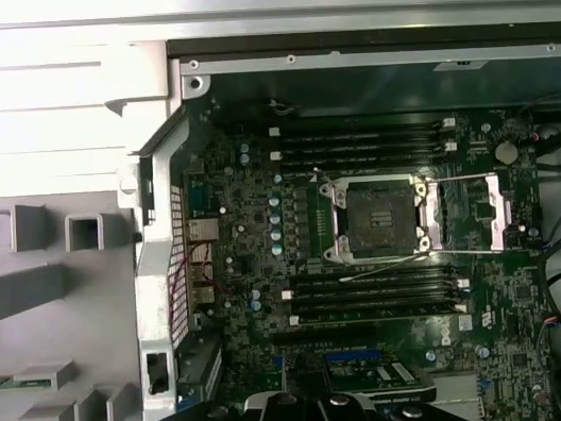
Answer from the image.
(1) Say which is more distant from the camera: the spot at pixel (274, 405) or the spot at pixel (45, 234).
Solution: the spot at pixel (45, 234)
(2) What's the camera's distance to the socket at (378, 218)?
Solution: 36.3 cm
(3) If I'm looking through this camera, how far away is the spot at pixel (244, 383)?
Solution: 35.8 cm
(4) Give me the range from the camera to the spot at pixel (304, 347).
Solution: 36.0 cm
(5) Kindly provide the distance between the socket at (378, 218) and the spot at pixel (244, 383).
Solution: 18.1 cm
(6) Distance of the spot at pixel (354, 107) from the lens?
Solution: 35.3 cm
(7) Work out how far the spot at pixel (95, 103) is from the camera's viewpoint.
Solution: 38.0 cm
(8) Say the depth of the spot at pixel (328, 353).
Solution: 35.9 cm
